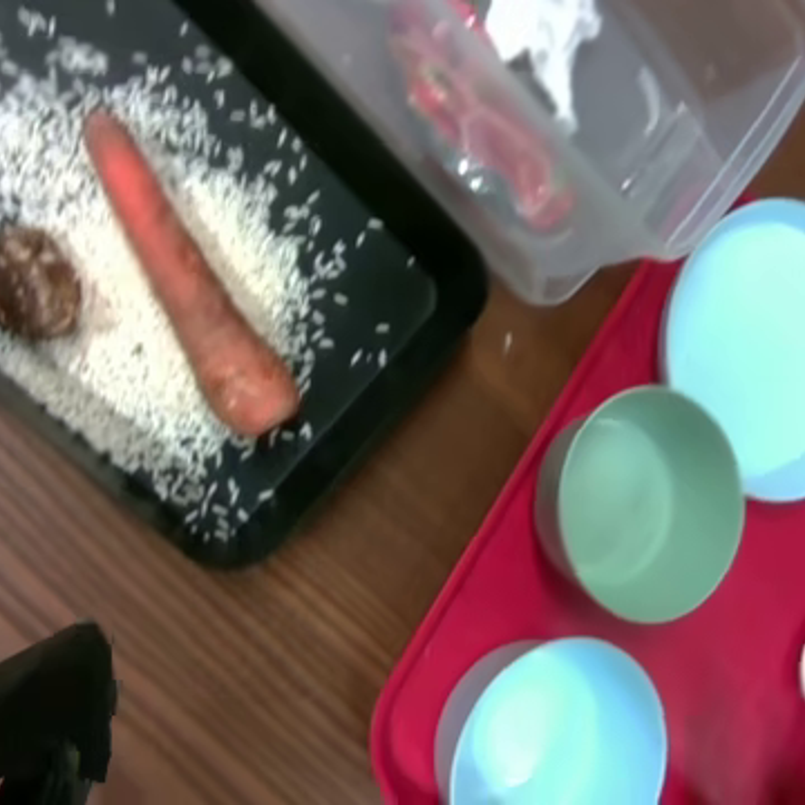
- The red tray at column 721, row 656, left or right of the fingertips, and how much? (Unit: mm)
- About 152 mm right, I think.
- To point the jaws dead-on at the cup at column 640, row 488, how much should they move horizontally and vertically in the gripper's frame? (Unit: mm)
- It's 96 mm right and 151 mm down.
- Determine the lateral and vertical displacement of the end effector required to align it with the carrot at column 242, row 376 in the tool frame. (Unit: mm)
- Go 91 mm left and 46 mm down.
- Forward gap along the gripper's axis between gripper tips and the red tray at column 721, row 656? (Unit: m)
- About 0.258 m, forward only.
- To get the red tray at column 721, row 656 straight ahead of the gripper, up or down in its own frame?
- It's down.
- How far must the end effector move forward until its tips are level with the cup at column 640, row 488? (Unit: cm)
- Roughly 27.8 cm ahead of the tips.
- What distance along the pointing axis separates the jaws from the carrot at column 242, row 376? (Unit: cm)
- About 19.5 cm, forward only.
